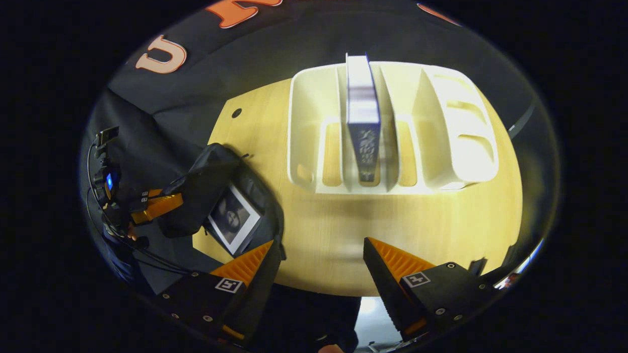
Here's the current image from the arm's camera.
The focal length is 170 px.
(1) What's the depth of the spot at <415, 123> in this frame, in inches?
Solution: 12.4 in
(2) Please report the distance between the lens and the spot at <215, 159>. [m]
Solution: 0.447 m
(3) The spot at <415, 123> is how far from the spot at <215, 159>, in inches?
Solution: 22.8 in
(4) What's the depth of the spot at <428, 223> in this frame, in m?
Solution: 0.255 m
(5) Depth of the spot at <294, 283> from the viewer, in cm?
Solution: 32.0 cm
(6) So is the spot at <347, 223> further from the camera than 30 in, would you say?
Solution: No
